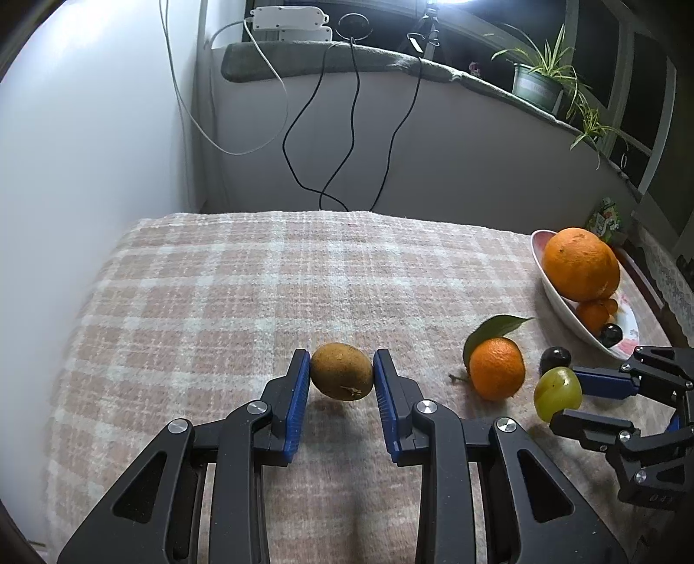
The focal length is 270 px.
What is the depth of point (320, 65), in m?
0.33
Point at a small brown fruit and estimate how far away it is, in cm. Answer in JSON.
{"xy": [342, 371], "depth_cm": 10.8}
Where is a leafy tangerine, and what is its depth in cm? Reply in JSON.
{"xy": [497, 369], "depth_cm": 11.9}
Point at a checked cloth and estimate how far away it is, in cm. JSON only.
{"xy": [217, 282], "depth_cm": 17.3}
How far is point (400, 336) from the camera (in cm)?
16.4
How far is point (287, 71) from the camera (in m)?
0.33
